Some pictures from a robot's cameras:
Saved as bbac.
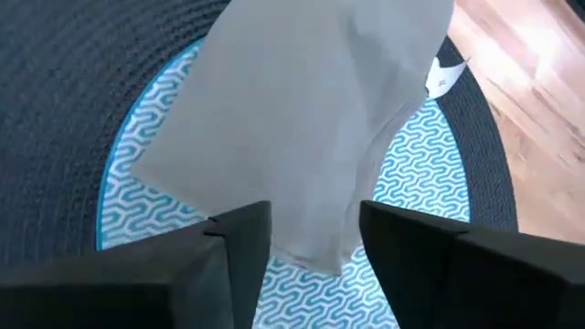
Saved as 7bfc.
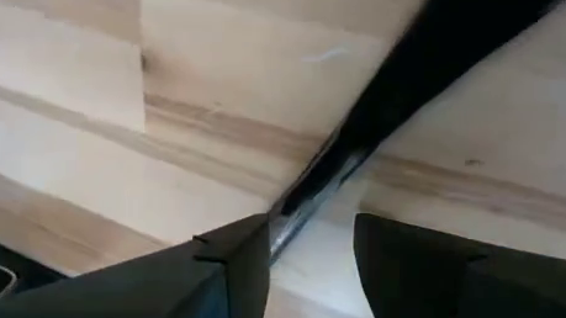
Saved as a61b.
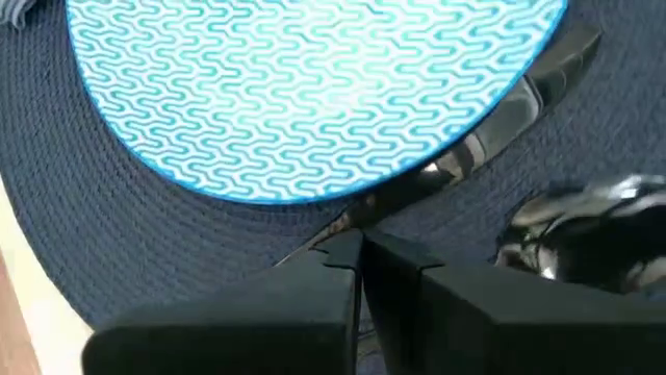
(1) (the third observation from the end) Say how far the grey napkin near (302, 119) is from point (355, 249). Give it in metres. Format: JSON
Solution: {"value_m": 0.082}
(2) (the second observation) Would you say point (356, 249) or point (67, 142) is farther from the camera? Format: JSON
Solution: {"value": "point (67, 142)"}
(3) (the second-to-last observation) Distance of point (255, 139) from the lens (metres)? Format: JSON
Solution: {"value_m": 0.117}
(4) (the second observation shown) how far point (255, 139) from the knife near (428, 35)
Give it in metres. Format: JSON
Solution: {"value_m": 0.054}
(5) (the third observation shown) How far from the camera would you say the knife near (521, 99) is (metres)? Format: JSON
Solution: {"value_m": 0.125}
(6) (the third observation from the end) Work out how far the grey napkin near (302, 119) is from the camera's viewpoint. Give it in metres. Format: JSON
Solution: {"value_m": 0.151}
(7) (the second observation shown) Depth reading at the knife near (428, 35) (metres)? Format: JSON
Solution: {"value_m": 0.087}
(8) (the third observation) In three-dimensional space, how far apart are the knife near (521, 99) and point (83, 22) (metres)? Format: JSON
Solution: {"value_m": 0.194}
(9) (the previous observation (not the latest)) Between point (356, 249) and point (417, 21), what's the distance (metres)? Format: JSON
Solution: {"value_m": 0.060}
